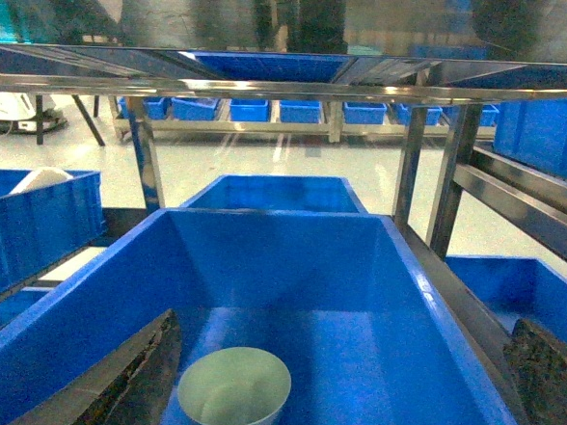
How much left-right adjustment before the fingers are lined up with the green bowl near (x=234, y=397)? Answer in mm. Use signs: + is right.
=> -104
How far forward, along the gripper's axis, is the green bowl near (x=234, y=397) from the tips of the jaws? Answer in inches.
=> 8.7
